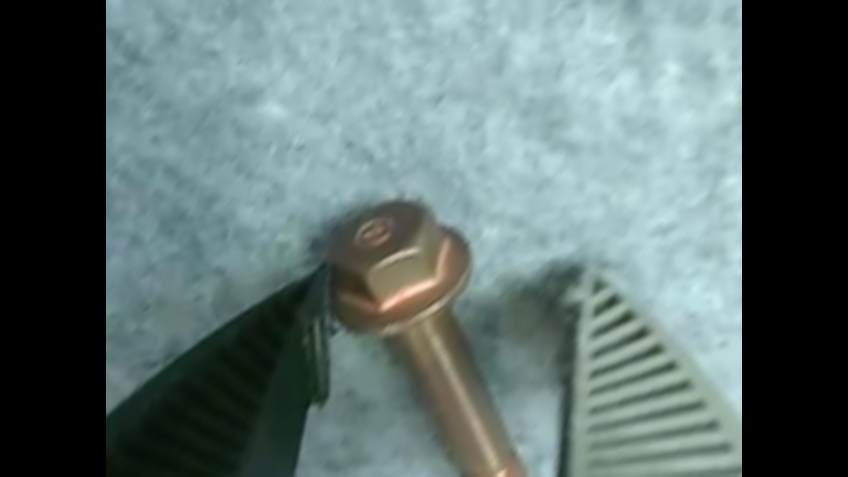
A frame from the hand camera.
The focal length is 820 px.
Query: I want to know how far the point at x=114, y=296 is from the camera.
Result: 0.126 m
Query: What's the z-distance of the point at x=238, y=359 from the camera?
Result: 0.108 m
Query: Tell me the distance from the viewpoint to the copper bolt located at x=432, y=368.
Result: 0.117 m
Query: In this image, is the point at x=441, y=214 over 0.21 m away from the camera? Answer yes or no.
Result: no
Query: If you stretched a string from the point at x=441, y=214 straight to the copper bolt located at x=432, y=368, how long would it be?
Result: 0.021 m
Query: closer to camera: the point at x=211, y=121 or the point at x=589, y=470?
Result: the point at x=589, y=470
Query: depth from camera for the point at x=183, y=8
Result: 0.101 m
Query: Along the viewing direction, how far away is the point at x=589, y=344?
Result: 0.105 m
